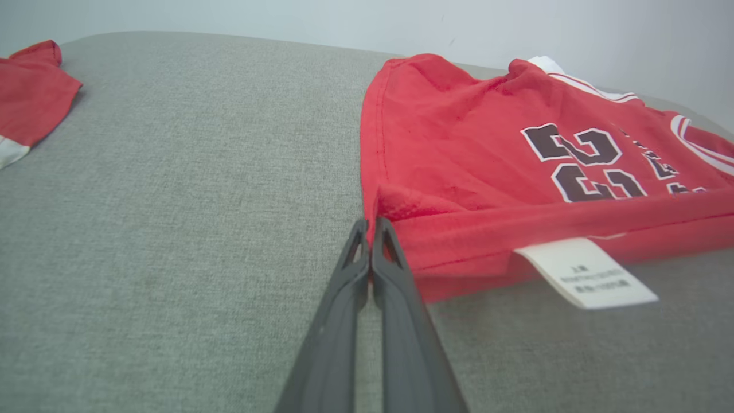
The actual distance between pixel (466, 350) and pixel (348, 24) is close to 58 centimeters.
Taking pixel (672, 163) as the reference, pixel (348, 24) is farther away by 27 centimeters.
From where the picture was taken, pixel (483, 297) is about 15 centimeters away.
Along the camera's viewing axis, pixel (137, 24) is 47 centimeters out.
A string stretched from pixel (137, 24) to pixel (157, 16) would measure 4 centimeters.
The distance between the lens and pixel (466, 350) is 14 centimeters.
The 3D distance between pixel (672, 163) and pixel (324, 71) comes to 34 centimeters.
